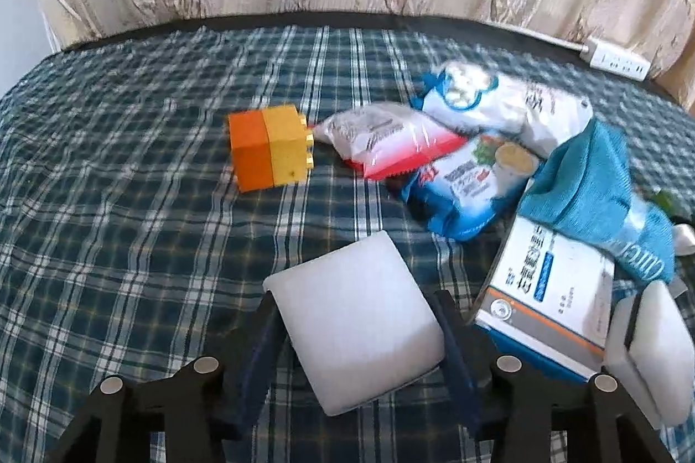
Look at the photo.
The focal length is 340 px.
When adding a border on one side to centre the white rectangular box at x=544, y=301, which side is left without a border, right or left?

left

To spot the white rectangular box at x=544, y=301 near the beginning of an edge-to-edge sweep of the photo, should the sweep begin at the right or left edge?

right

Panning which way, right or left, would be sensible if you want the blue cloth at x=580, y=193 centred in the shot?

right

